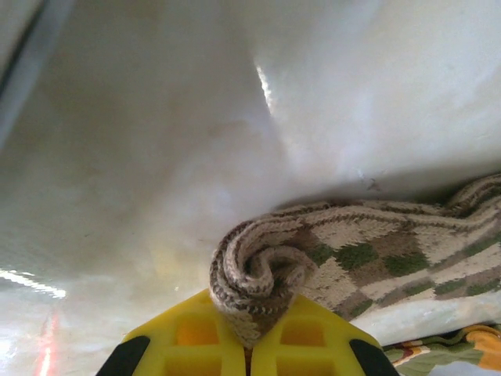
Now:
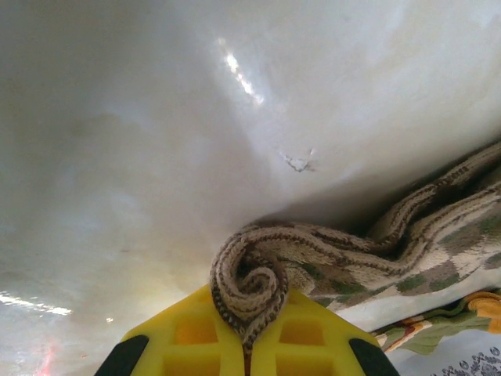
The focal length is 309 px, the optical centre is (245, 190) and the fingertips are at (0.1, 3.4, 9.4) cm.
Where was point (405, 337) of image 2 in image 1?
[401, 359]
